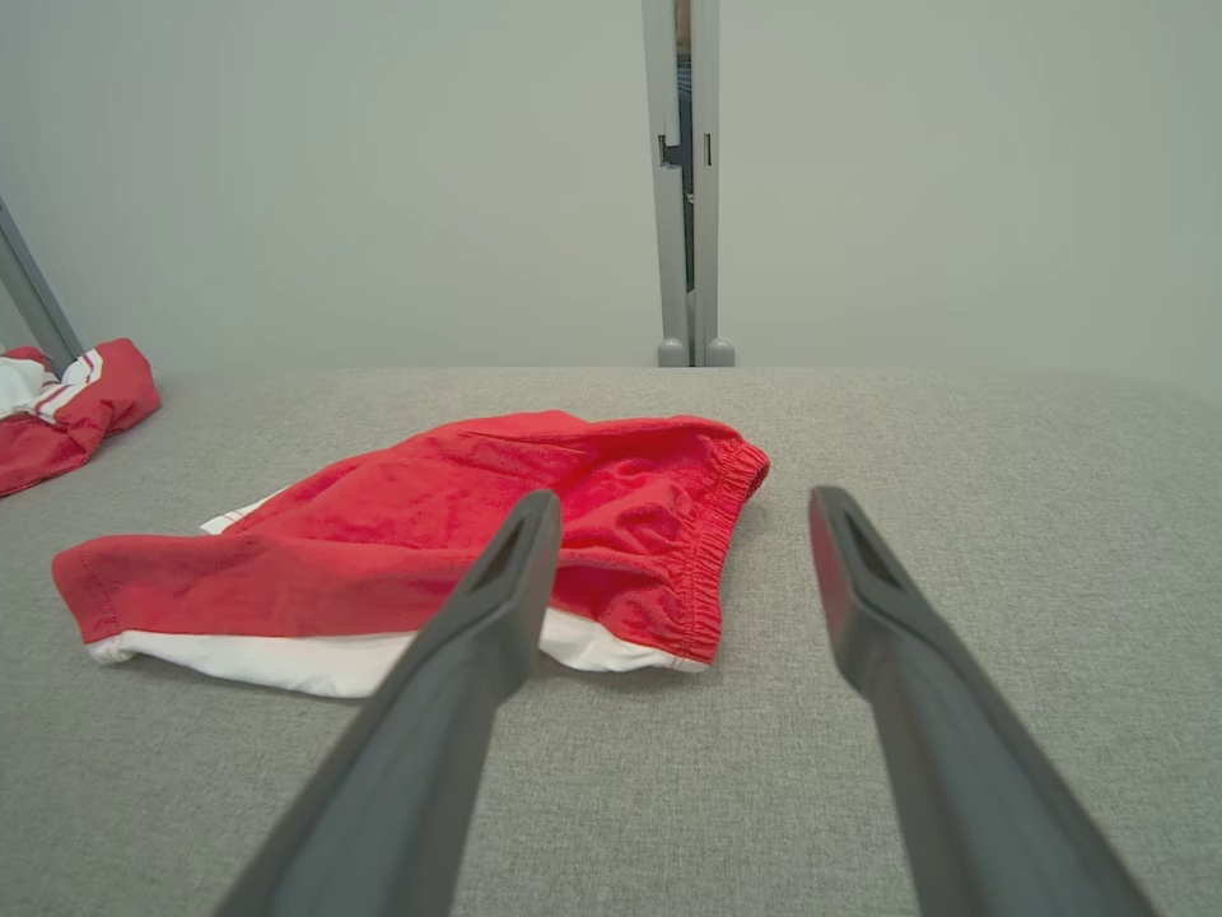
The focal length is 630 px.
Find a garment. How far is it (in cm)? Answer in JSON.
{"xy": [285, 603], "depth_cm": 27.5}
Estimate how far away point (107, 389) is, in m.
0.478
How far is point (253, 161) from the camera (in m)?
0.820
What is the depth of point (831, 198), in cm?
77.3
